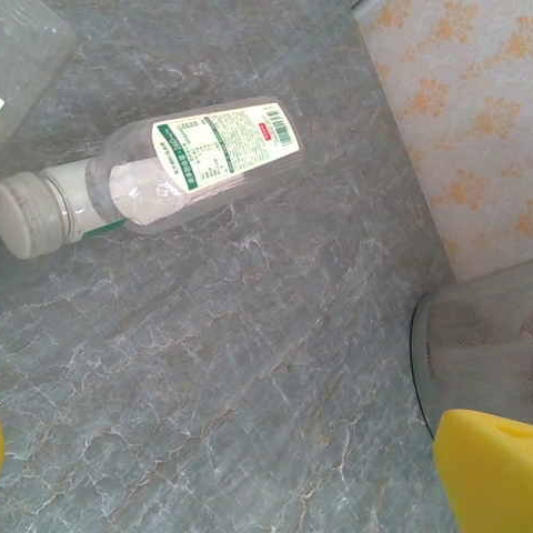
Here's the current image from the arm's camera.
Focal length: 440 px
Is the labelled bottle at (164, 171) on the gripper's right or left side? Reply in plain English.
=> Relative to the end effector, the labelled bottle at (164, 171) falls on the left.
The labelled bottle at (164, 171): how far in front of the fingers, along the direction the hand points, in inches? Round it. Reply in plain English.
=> To be level with the labelled bottle at (164, 171), the gripper must still advance 6in.
